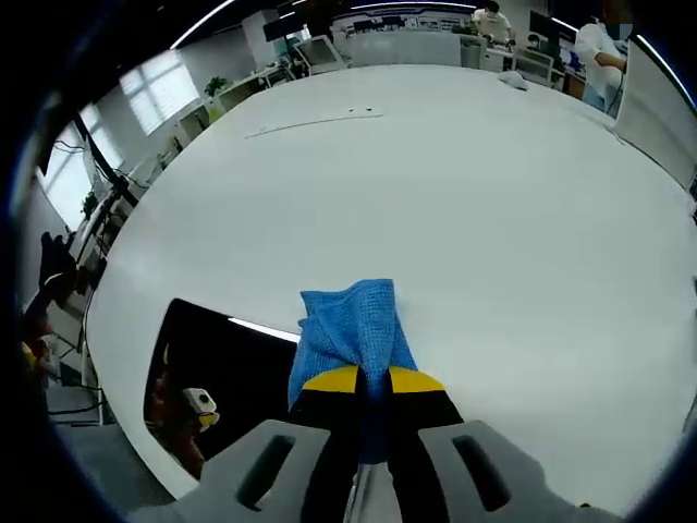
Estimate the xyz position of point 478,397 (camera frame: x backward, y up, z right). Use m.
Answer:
(-0.109, -0.080, 0.071)

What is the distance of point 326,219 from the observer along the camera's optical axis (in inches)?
8.07

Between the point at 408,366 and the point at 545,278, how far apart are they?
0.129m

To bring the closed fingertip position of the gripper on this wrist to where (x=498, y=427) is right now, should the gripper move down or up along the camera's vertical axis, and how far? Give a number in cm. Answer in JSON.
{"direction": "down", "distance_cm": 4.4}

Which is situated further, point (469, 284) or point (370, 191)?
point (370, 191)

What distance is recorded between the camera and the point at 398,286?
0.519 feet

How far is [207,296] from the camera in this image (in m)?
0.183

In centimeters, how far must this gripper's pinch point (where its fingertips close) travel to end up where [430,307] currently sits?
4.7

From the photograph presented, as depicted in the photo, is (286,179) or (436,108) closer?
(286,179)

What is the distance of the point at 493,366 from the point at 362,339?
0.088 meters

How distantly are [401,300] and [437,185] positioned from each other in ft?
0.406

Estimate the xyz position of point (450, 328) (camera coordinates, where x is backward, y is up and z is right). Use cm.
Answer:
(-13.6, -4.1, 5.7)

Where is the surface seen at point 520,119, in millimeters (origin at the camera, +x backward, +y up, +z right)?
(-283, 271, 293)

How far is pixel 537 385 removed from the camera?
101mm

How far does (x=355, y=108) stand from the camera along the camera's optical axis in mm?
357

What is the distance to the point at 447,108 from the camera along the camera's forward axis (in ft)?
1.034

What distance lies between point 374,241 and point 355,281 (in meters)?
0.038

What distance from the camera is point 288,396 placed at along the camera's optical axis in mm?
123

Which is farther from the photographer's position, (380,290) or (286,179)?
(286,179)

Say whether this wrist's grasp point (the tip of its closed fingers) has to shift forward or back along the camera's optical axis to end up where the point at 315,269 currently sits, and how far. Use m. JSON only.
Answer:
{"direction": "forward", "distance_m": 0.050}

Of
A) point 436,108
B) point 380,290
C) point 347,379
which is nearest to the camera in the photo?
point 347,379

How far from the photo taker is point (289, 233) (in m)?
0.204

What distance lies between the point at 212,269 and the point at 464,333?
0.762 ft

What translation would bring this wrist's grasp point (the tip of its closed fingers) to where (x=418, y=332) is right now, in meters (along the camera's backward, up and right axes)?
(-0.011, 0.012, 0.025)

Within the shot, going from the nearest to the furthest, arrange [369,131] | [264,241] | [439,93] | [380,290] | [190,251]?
[380,290]
[264,241]
[190,251]
[369,131]
[439,93]

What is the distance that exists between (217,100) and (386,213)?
417.0cm

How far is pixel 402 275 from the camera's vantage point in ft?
0.531
